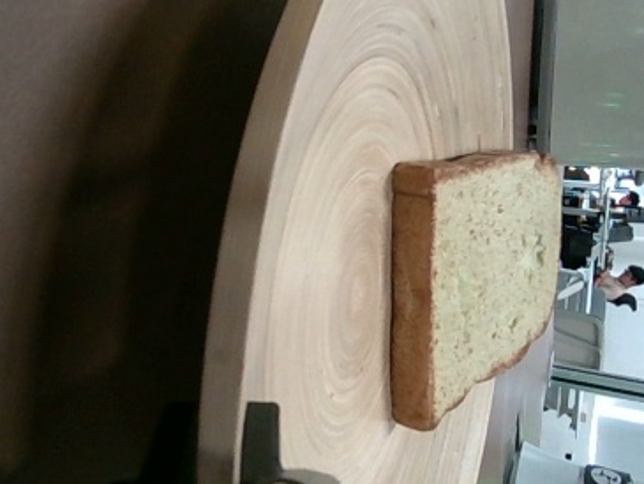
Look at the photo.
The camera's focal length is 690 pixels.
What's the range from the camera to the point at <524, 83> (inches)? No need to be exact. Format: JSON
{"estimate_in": 31}

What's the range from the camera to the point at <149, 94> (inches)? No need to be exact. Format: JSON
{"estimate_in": 6}

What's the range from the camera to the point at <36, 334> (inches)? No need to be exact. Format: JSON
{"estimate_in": 5}

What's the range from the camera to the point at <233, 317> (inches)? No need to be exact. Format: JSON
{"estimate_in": 5}

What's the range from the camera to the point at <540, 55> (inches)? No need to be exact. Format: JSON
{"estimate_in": 32}

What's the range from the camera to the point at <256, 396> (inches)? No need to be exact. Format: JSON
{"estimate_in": 7}

